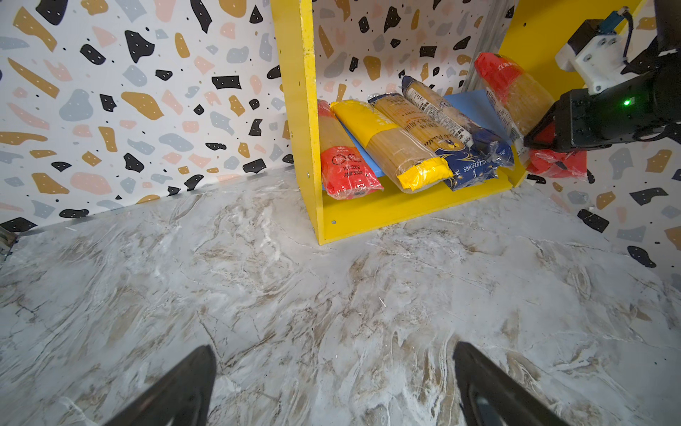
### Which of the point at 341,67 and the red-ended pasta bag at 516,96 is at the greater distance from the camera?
The point at 341,67

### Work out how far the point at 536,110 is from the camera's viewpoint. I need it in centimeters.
37.7 cm

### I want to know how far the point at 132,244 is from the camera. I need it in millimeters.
477 mm

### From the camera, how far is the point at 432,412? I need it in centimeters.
31.2 cm

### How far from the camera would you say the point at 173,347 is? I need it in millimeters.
360 mm

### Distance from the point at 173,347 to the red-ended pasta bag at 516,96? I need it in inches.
26.2 in

